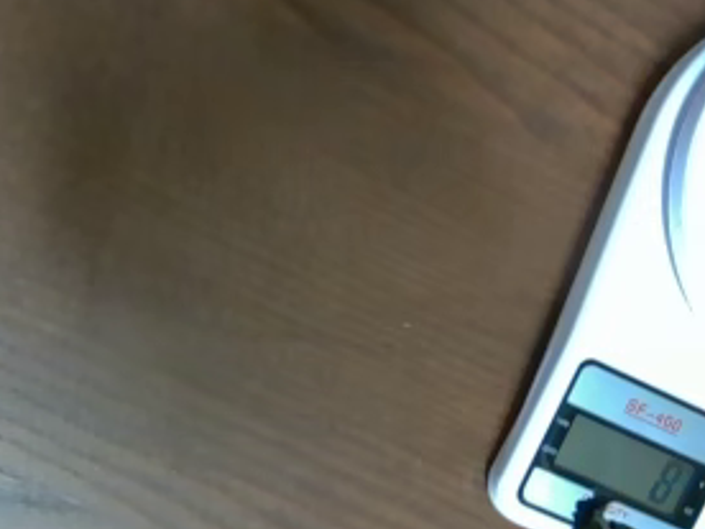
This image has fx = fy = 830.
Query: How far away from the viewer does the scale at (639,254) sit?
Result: 30.9 cm
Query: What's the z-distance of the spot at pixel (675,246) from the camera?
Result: 30.9 cm
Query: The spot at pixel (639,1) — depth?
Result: 33.9 cm
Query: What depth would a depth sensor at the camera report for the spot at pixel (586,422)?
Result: 30.5 cm
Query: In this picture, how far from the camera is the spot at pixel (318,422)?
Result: 29.2 cm
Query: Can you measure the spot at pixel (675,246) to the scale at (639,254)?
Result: 1.2 cm
